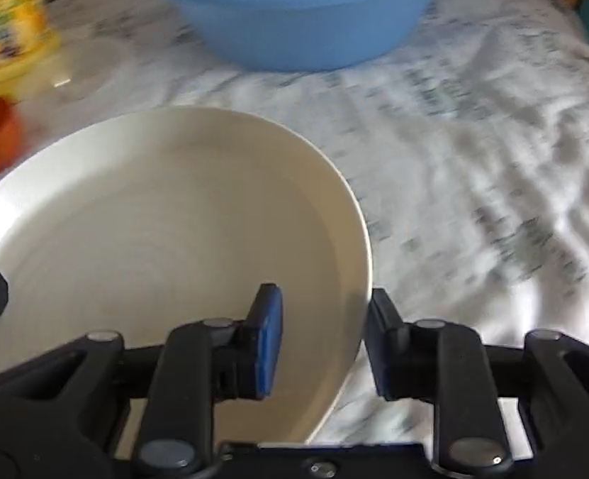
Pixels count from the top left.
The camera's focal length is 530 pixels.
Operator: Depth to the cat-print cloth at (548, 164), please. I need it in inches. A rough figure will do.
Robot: ~11 in.
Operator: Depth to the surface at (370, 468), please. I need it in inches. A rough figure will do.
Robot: ~2 in.
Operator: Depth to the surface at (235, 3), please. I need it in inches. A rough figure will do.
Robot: ~11 in.
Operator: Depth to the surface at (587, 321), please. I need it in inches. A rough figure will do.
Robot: ~9 in.
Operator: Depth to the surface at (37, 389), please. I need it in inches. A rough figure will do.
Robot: ~3 in.
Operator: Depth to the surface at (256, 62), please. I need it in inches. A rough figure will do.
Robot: ~14 in.
